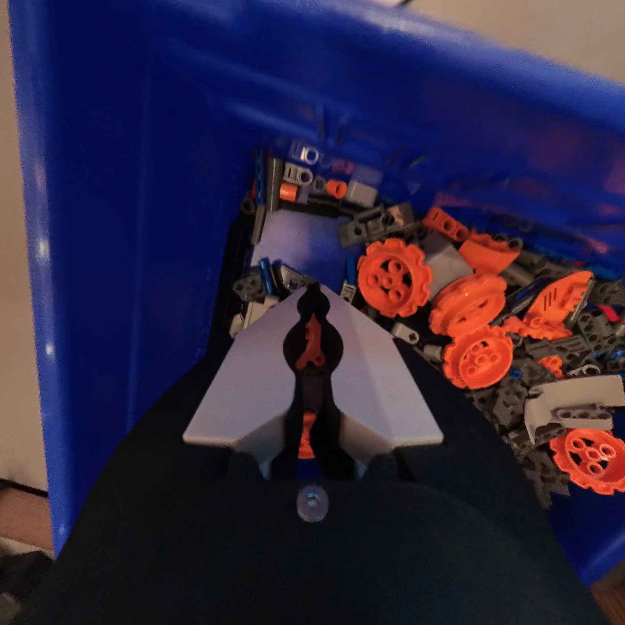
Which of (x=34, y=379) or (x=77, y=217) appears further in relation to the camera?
(x=34, y=379)

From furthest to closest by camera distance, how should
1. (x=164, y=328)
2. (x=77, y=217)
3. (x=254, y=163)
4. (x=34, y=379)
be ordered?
(x=34, y=379) > (x=254, y=163) > (x=164, y=328) > (x=77, y=217)

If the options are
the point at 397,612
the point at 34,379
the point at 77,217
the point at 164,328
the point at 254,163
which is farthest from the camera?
the point at 34,379

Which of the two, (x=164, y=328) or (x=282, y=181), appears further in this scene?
(x=282, y=181)

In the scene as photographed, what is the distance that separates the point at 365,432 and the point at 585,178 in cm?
8.0

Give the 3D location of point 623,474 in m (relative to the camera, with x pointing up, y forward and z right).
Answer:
(-0.094, 0.153, 0.180)

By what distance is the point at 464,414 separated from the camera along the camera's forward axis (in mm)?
69

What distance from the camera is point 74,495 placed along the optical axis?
8.8 centimetres

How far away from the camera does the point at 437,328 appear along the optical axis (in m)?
0.141

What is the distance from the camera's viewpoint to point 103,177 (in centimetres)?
6.3

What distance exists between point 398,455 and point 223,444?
40 mm

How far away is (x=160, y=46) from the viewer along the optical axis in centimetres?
6.4

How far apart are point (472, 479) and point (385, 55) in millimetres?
81

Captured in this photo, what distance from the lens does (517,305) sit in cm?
15.3

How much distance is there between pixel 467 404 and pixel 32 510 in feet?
1.133

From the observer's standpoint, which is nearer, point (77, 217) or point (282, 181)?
point (77, 217)

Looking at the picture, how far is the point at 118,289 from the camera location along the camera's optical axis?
78 mm

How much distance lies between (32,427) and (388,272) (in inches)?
11.40

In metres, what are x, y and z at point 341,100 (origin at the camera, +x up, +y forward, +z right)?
(0.049, 0.063, 0.007)

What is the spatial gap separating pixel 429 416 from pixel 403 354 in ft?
0.076

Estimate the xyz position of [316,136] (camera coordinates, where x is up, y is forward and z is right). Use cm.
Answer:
(5.8, 8.9, 0.2)

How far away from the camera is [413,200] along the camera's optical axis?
0.129 m

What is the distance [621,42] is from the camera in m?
0.118
